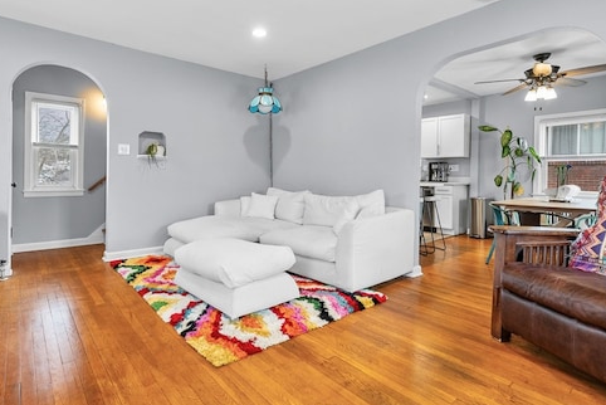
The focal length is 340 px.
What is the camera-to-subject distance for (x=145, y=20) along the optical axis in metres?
3.14

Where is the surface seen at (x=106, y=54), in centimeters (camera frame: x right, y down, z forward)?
(-231, -173, 361)

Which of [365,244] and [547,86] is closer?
[365,244]

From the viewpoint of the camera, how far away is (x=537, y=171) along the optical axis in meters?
5.91

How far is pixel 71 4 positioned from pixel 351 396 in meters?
3.72

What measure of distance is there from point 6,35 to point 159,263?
2794mm

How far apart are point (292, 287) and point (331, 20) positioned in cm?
259

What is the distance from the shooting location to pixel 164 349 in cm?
206

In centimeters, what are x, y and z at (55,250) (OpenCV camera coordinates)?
(-333, 65, 424)

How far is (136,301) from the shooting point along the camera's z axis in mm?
2734

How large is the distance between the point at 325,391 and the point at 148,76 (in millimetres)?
3942

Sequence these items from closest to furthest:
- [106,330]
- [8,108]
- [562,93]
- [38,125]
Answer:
[106,330]
[8,108]
[38,125]
[562,93]

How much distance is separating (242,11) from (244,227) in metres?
2.23

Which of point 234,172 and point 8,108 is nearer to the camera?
point 8,108

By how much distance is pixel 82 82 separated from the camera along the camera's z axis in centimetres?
442

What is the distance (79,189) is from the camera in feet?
14.9

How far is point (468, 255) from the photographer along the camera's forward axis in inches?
190

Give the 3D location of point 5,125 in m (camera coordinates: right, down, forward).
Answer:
(-2.95, -0.76, 2.98)

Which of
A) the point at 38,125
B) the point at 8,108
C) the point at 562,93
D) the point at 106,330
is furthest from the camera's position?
the point at 562,93

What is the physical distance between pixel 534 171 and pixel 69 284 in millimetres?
6654

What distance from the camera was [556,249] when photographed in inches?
99.6

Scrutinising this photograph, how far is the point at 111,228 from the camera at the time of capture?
383cm
